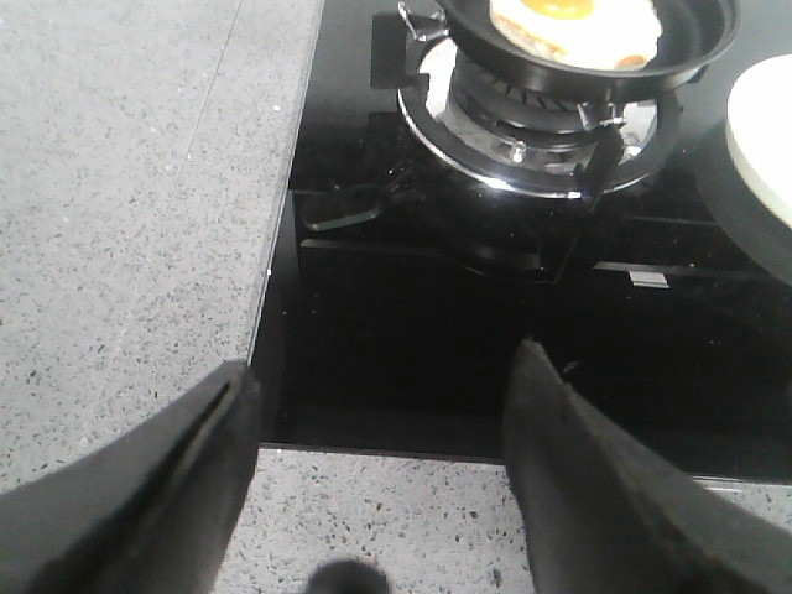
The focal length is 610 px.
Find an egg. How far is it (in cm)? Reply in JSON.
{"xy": [584, 34], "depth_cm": 31.7}
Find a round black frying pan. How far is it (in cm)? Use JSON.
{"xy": [699, 27], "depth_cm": 33.4}
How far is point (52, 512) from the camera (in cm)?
6.5
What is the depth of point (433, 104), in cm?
37.2
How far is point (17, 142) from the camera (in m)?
0.35
